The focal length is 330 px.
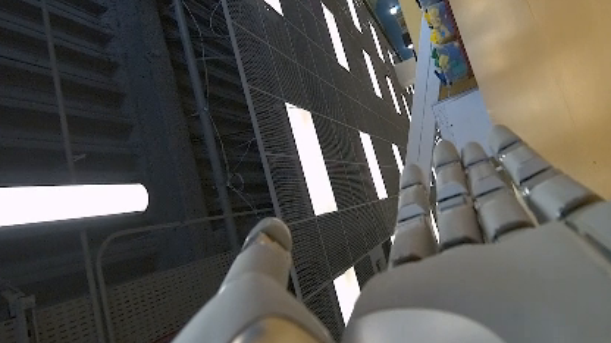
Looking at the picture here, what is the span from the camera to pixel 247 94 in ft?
10.609

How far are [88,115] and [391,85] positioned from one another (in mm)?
4207

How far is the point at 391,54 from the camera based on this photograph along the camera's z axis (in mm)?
5523

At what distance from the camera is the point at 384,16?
553.5 centimetres

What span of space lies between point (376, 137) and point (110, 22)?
12.433ft

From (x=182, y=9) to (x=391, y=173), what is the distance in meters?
3.801

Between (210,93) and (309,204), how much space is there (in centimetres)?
164.9

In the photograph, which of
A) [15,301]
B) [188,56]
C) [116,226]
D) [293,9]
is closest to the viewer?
[15,301]

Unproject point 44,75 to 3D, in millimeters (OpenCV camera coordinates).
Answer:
(-2149, -759, 3231)

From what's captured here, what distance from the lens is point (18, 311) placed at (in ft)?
5.212

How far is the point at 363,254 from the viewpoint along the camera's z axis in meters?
4.197

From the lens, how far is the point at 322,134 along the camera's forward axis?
171.35 inches

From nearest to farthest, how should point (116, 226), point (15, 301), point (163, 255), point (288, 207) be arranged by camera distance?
1. point (15, 301)
2. point (116, 226)
3. point (163, 255)
4. point (288, 207)

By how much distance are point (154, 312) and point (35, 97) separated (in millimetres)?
2132

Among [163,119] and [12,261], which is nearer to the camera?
[12,261]

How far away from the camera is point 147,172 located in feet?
11.889

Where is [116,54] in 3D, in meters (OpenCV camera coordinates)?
(-1.897, -1.123, 3.800)

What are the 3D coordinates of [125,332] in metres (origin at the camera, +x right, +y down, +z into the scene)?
(-0.901, 0.764, 1.934)

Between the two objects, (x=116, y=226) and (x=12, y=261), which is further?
(x=116, y=226)

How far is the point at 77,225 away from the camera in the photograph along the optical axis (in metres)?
1.756

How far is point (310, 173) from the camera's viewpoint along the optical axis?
3.745m

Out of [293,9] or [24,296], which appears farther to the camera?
[293,9]

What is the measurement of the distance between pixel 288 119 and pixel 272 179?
32.30 inches
